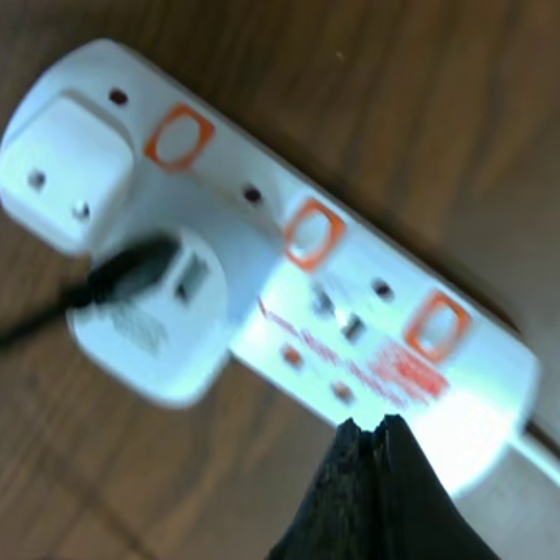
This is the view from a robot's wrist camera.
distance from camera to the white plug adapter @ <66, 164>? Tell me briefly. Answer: 17 centimeters or so.
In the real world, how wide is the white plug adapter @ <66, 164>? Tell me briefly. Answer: Approximately 4 centimeters.
